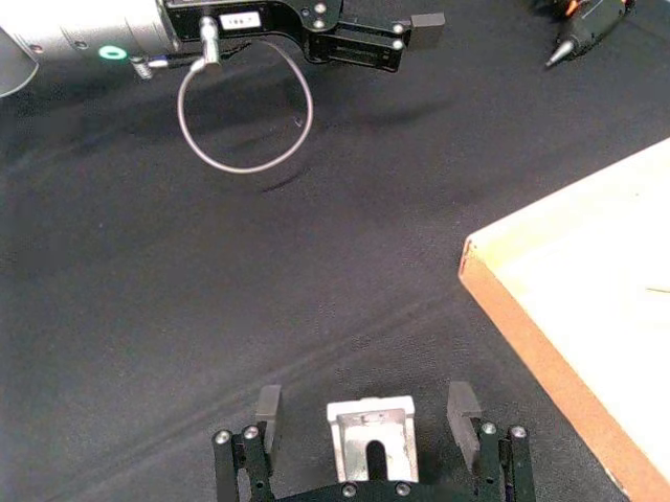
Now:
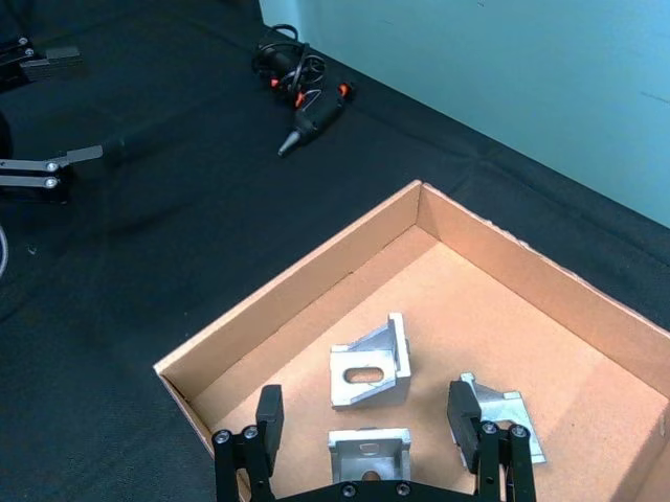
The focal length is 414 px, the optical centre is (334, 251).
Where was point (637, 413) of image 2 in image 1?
out of view
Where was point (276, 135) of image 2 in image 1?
[536, 45]
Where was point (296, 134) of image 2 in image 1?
[570, 44]
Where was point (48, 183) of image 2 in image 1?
[395, 44]
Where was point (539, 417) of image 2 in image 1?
out of view
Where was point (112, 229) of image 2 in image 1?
[371, 116]
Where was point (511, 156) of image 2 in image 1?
out of view
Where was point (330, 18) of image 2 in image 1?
out of view
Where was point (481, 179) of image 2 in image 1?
out of view
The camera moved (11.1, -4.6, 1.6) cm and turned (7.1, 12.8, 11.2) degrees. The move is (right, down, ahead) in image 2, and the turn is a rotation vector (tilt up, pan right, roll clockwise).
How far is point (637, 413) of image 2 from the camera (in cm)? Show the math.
Same point in image 1: out of view, so can't triangulate
Estimated depth ≈ 21.8 cm
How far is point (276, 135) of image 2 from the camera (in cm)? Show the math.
Same point in image 1: (536, 45)
Lens distortion: small
With the camera's turn undone = (536, 45) rotated by (-7.1, -12.8, -11.2) degrees = (391, 94)
Disparity in x = 391 - 276 = 115 px
Pixels from centre = 391 - 334 = 57 px
Depth = (focal length * move right - pixels from centre * move ahead) / disparity = (414 * 11.1 - 57 * 1.6) / 115 = (4595.4 - 91.2) / 115 = 4504.2 / 115 = 39.2 cm
